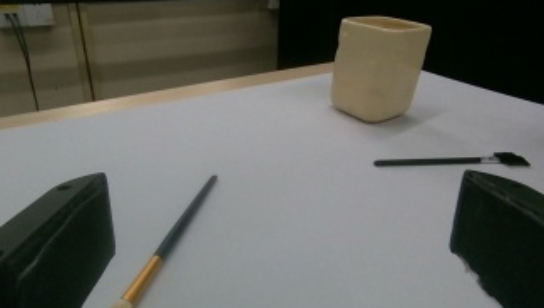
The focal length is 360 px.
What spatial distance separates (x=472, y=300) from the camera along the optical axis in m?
0.225

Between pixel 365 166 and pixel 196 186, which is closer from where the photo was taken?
pixel 196 186

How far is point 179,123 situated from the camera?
413 mm

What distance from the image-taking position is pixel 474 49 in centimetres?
97.0

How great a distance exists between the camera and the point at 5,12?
1.104 m

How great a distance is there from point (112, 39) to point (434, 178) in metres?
1.382

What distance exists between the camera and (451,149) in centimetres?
40.6

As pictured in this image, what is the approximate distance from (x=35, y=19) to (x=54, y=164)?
1.145 metres

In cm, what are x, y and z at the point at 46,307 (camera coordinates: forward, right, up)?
(5.9, -3.9, -2.7)

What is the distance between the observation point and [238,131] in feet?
1.327

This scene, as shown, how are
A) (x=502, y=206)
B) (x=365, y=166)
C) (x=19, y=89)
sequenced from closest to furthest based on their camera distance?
1. (x=502, y=206)
2. (x=365, y=166)
3. (x=19, y=89)

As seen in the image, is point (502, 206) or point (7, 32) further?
point (7, 32)

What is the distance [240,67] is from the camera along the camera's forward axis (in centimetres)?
186.0

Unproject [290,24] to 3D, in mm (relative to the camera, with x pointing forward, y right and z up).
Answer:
(1455, 70, 514)

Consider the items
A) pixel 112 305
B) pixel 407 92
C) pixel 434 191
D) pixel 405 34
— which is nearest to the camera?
pixel 112 305

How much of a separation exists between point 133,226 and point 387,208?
20.0cm

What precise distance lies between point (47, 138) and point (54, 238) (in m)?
0.353

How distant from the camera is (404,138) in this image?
422mm

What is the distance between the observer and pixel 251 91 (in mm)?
526

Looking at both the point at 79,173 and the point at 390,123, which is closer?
the point at 79,173

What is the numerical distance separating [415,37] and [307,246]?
0.931 ft

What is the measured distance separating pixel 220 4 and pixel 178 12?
21.3 centimetres

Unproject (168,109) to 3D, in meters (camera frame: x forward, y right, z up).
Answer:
(0.446, -0.130, 0.055)
